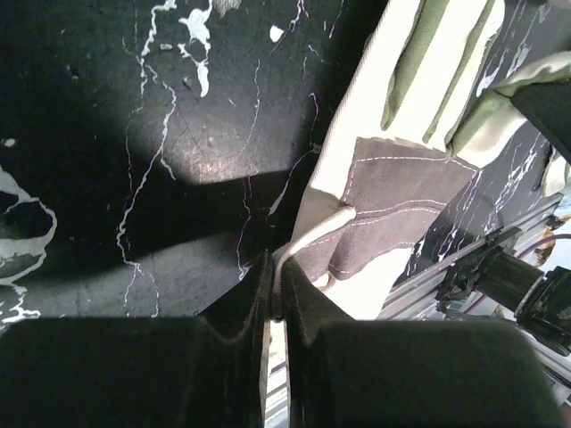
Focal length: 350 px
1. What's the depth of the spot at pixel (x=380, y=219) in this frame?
Around 20.5 cm
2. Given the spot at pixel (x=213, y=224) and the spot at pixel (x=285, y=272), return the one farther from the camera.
The spot at pixel (x=213, y=224)
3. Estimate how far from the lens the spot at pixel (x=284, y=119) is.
Around 14.9 cm
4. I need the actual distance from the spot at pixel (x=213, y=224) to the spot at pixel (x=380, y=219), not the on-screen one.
Around 10.3 cm
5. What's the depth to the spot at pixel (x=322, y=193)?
Around 16.7 cm
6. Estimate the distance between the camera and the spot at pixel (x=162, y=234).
Around 13.9 cm
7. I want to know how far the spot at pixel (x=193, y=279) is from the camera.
Around 16.0 cm
